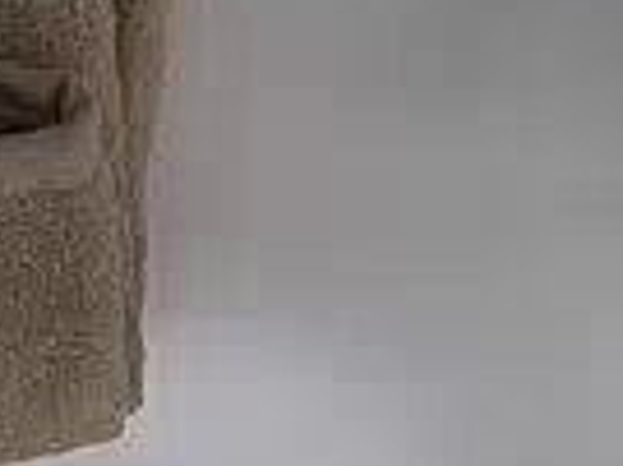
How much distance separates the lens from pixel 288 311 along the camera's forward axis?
33.7cm

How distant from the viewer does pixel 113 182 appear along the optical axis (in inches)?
9.90

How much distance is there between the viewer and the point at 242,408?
13.75 inches

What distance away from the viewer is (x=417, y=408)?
38.4 cm

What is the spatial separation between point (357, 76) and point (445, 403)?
0.141 meters

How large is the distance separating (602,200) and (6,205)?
216 mm

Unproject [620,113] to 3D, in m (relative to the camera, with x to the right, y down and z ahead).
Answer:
(0.096, -0.040, 0.356)

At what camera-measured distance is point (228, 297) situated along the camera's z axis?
32.4 centimetres

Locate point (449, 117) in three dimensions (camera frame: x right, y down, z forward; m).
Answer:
(0.040, -0.036, 0.327)

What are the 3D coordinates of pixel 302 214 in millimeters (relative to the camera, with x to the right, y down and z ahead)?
(-5, -6, 320)

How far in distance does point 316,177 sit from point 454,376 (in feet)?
0.353

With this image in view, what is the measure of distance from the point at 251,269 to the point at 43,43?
0.378 feet

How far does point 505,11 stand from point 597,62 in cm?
4.1

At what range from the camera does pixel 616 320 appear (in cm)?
40.4

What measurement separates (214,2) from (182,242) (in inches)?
2.94

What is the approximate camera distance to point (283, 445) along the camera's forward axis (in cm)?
36.5

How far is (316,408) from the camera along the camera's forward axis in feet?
1.191

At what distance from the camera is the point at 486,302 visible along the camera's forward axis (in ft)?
1.222
